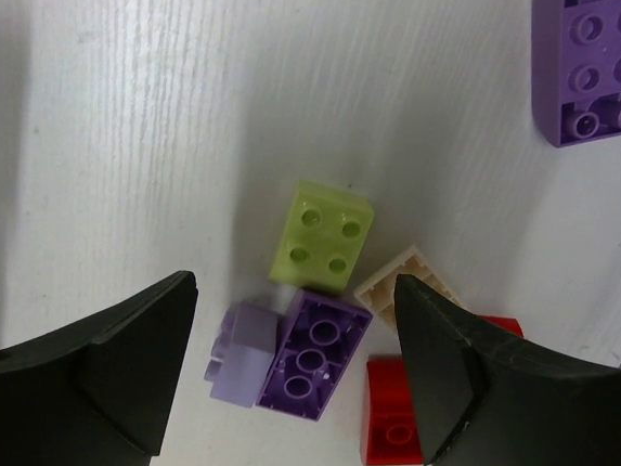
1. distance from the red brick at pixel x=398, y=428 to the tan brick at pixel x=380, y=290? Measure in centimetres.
8.0 cm
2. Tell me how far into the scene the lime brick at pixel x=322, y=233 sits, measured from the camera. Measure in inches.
6.6 in
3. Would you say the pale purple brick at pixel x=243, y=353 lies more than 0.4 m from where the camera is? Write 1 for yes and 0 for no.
0
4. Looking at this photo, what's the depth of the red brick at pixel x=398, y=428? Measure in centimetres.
20.9 cm
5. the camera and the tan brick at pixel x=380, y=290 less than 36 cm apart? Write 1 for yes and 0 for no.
1
